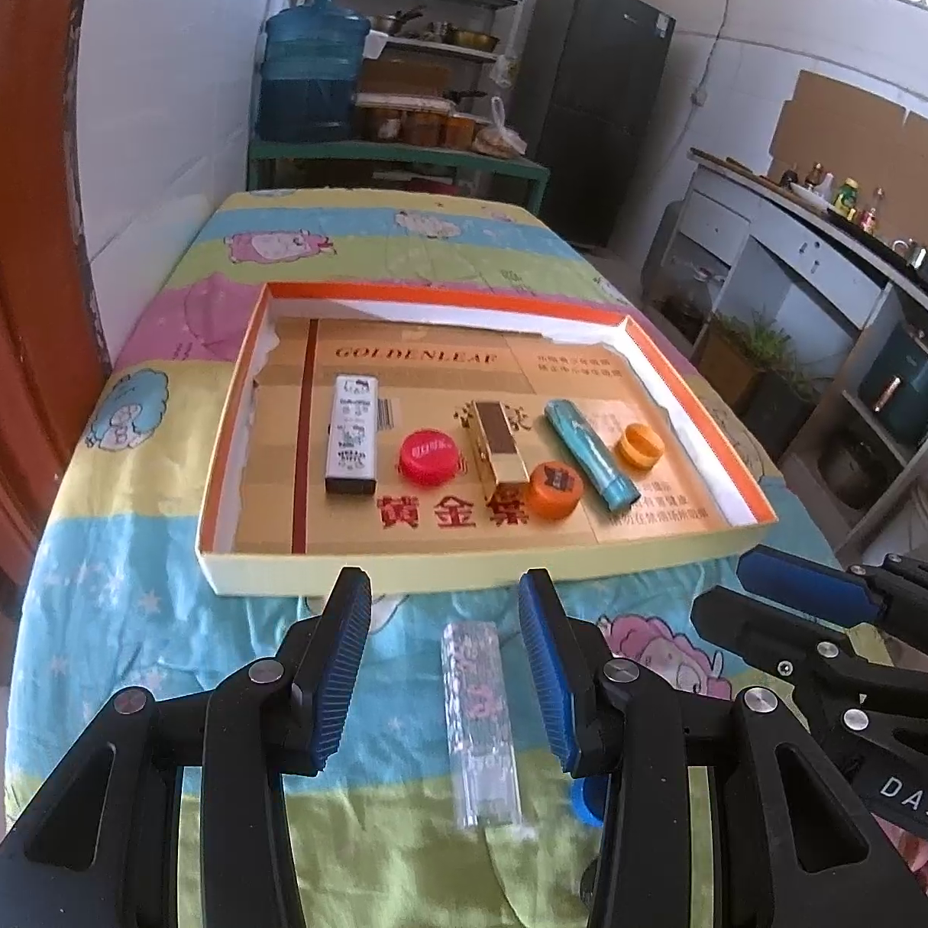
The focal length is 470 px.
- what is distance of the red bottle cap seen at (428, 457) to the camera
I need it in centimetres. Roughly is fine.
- About 24 centimetres.
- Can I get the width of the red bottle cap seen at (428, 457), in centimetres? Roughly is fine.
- About 3 centimetres.
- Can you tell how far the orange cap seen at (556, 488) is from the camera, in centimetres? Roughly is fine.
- About 24 centimetres.
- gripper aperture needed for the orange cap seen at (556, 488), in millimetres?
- About 28 millimetres.
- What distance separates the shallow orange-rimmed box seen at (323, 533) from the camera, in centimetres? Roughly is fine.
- About 21 centimetres.
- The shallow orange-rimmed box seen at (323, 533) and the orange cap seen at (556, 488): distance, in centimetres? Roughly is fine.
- About 12 centimetres.
